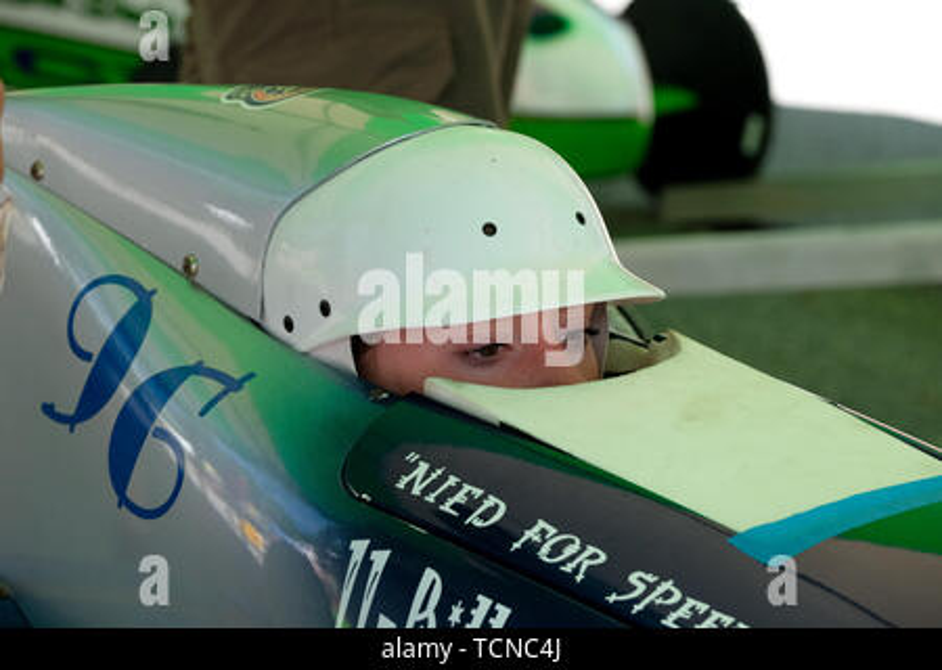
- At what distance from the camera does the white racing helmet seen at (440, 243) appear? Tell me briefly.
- The white racing helmet seen at (440, 243) is at a depth of 191.6 centimeters.
